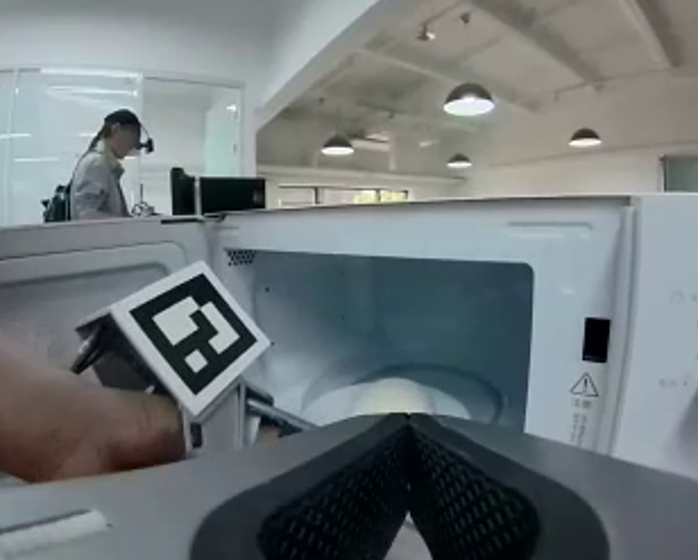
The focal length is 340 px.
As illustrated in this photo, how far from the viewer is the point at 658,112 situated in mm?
3132

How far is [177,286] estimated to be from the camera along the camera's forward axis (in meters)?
0.185

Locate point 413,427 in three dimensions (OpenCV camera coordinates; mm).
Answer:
(18, 44, 97)

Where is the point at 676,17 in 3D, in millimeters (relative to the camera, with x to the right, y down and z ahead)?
(3521, -2855, 2038)

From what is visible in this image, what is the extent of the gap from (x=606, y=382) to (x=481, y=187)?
5.355m

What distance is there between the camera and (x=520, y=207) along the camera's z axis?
153mm

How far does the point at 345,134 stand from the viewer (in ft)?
15.746

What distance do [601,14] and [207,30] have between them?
4150 millimetres

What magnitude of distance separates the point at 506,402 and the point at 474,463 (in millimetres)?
321

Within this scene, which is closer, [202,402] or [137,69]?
[202,402]

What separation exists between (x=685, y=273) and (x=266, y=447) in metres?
0.151

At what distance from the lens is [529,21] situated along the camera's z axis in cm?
283.7

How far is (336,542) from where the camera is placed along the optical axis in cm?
7.5

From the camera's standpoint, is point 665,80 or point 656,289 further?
point 665,80

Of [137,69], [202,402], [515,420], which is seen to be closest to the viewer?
[202,402]

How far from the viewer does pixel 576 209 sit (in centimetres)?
13.5

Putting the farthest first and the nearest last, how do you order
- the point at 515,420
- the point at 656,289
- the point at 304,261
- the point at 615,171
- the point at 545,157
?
the point at 545,157
the point at 615,171
the point at 304,261
the point at 515,420
the point at 656,289

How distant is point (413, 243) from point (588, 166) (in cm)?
536.7

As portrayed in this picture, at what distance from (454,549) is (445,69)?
15.021 ft

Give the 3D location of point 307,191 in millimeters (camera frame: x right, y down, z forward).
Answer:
(-621, -1255, 4843)

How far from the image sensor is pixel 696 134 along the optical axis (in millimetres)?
2804

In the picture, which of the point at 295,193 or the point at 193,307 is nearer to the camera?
the point at 193,307

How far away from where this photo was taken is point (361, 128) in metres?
4.819
